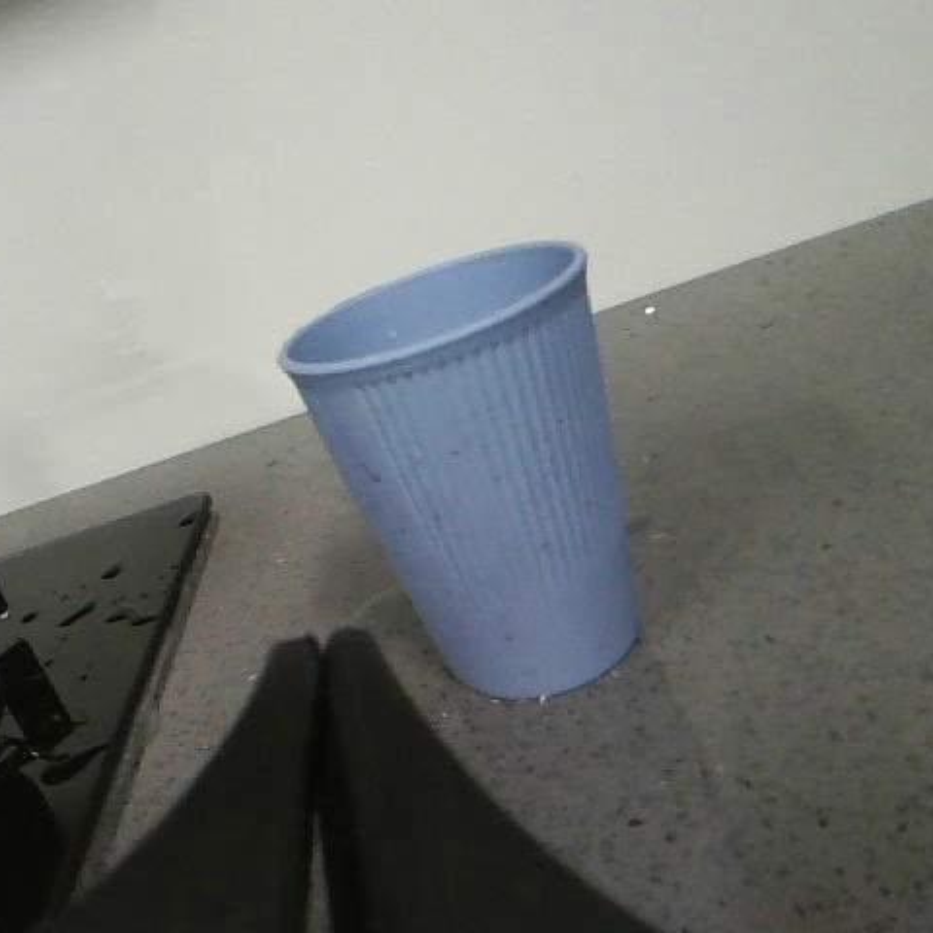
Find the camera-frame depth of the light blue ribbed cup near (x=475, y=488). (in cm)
22.4 centimetres
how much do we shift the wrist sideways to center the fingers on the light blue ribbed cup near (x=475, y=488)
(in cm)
Right: 3.6 centimetres
